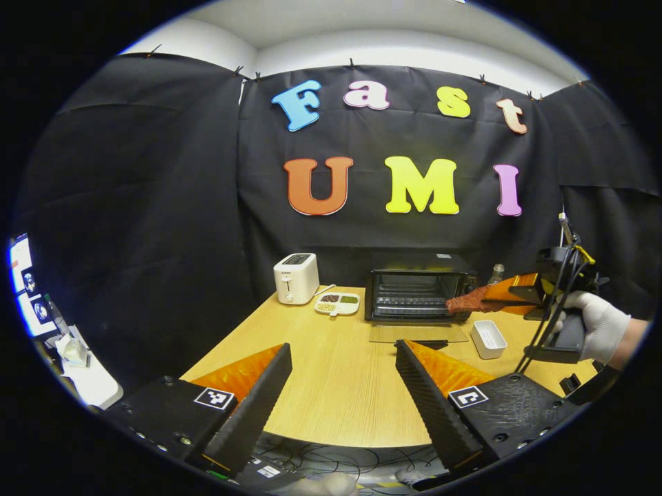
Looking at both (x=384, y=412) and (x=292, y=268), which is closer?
(x=384, y=412)

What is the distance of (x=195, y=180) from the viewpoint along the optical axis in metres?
0.73

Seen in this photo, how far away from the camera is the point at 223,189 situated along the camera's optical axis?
2.789 ft

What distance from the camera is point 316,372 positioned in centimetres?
41.5

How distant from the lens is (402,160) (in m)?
0.84

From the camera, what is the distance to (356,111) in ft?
2.71

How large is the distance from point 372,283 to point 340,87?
1.03 m

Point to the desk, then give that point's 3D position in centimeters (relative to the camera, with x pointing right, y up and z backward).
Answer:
[343, 407], at (1.6, -33.5, -30.6)

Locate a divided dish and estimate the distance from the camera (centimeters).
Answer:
(338,302), 71.7 centimeters

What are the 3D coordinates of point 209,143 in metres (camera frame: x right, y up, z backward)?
(-0.526, 0.507, -0.740)

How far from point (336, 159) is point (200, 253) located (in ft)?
2.39

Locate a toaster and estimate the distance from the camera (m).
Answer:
(296, 278), 0.713 m

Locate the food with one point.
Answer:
(469, 302)

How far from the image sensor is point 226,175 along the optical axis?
0.85m

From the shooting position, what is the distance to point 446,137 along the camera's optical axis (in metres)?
0.78

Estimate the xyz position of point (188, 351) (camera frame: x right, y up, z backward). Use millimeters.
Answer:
(-640, -507, -718)

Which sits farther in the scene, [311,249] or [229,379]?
[311,249]

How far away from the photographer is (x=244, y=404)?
0.218 ft

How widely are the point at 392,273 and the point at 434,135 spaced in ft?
2.47

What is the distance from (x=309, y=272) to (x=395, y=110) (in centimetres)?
89.3

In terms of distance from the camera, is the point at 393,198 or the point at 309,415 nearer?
the point at 309,415
